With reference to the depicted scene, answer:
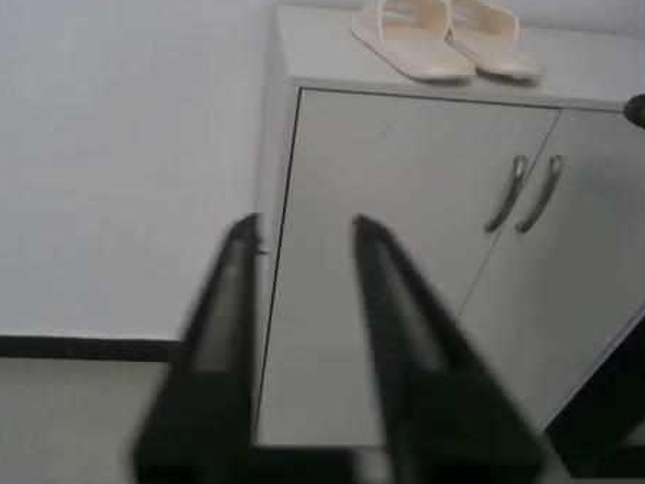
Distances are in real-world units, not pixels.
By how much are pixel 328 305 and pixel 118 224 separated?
1.028 ft

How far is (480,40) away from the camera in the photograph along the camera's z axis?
0.368 metres

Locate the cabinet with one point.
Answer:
(424, 198)

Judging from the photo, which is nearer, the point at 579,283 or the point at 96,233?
the point at 579,283

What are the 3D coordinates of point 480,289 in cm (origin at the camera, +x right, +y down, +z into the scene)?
(14.2, 4.3, 44.4)

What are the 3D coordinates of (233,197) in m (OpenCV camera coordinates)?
(-0.112, -0.056, 0.575)

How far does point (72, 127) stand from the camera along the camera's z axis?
0.492 m

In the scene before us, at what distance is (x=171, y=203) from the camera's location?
1.859ft

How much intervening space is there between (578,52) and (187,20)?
0.369 meters

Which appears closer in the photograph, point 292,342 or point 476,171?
point 476,171

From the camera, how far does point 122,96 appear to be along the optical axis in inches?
19.02

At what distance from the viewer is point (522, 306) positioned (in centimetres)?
46.5

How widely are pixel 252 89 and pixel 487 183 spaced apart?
0.267 metres

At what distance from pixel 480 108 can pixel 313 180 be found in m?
0.122

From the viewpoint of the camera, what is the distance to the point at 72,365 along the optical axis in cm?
69.7

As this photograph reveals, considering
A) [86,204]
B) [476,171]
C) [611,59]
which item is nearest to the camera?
[476,171]

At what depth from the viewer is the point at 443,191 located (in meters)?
0.368

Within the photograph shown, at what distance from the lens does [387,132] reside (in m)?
0.328
